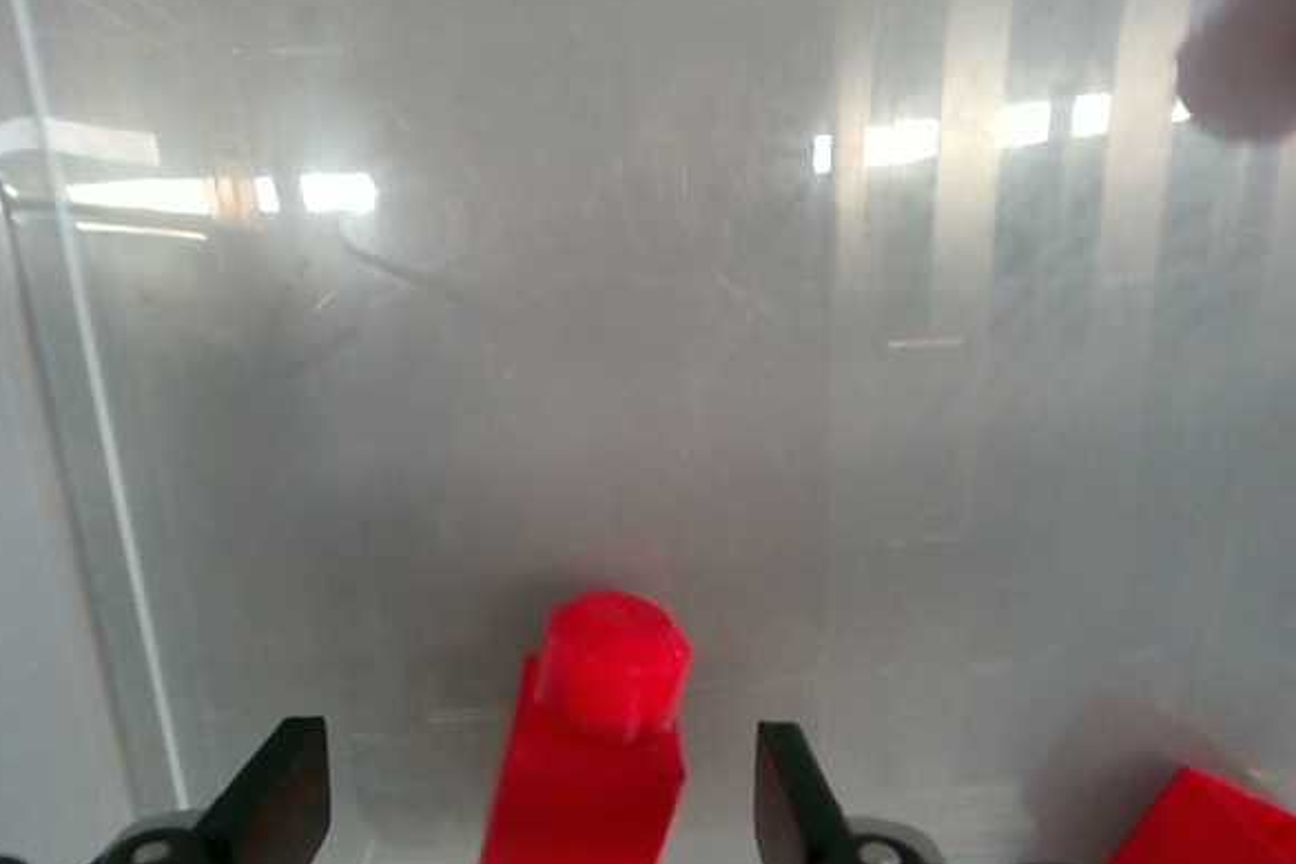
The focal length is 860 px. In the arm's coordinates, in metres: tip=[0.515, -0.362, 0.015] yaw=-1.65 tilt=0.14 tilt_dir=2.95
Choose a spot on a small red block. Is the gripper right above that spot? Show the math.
Small red block: pixel (583, 803)
Going straight down, the gripper lands at: (540, 783)
Error right in the picture ≈ 0.008 m
Error up in the picture ≈ 0.009 m (measured parallel to the ground, though from here the point appears below the landing spot)
Picture right, in the arm's axes = (cos(yaw), sin(yaw)) = (cos(-1.65), sin(-1.65)) = (-0.079, -0.997)
Picture up, in the arm's axes = (-sin(yaw), cos(yaw)) = (0.997, -0.079)
Move = error right * picture right + error up * picture up = 0.008 * (-0.079, -0.997) + 0.009 * (0.997, -0.079) = (0.008, -0.009) m
New position = tip + move = (0.515, -0.362) + (0.008, -0.009) = (0.523, -0.371) m
Length of the move = sqrt(0.008^2 + (-0.009)^2) = 0.012 m
Lined up (within 0.02 m)? 0.012 < 0.02, so yes
